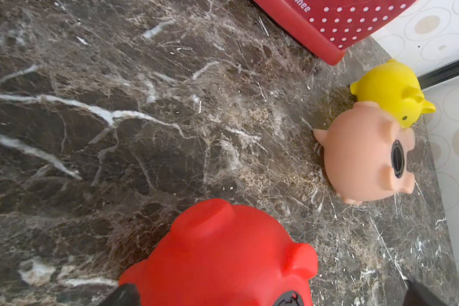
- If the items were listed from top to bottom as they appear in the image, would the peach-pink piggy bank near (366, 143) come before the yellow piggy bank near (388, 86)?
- No
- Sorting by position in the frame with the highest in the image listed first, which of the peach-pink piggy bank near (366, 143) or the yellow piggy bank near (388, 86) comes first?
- The yellow piggy bank
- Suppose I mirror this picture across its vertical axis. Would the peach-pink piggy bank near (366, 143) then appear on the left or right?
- Left
